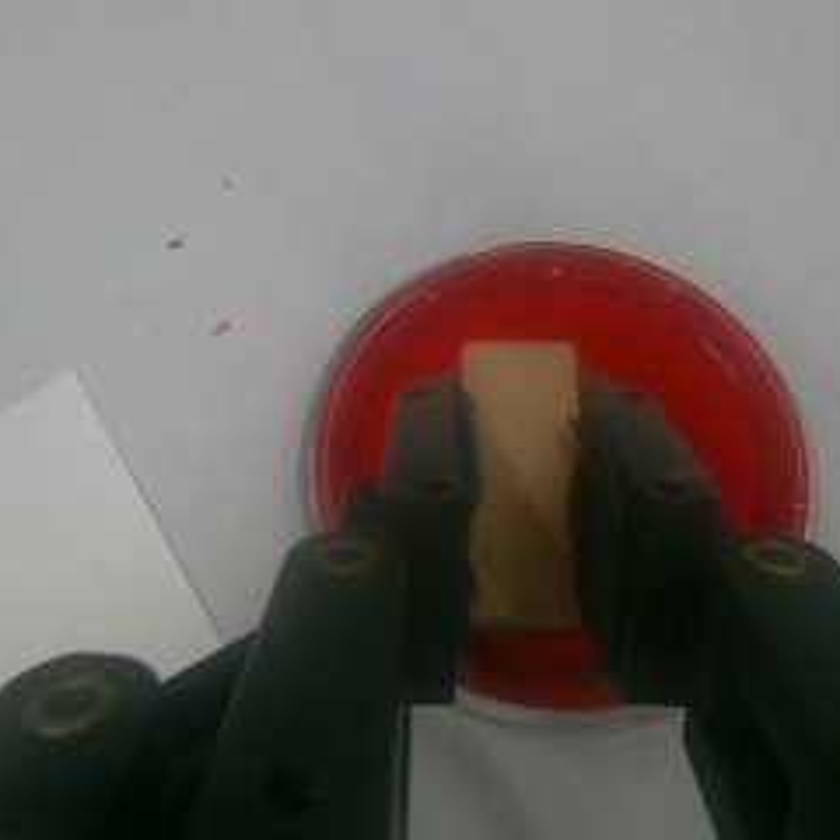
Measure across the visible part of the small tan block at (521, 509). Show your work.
Actual size ~ 3.7 cm
Edge pixels: (519, 344), (523, 628)
Size in pixels = sqrt((523 - 519)**2 + (628 - 344)**2) = 284 px
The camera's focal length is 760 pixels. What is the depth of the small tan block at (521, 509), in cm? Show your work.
Depth = focal length * actual size / size in pixels = 760 * 3.7 / 284 = 9.9 cm
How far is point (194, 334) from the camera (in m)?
0.14
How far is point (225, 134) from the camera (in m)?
0.16
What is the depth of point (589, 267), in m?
0.13
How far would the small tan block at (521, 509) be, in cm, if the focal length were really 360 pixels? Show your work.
Depth = focal length * actual size / size in pixels = 360 * 3.7 / 284 = 4.7 cm
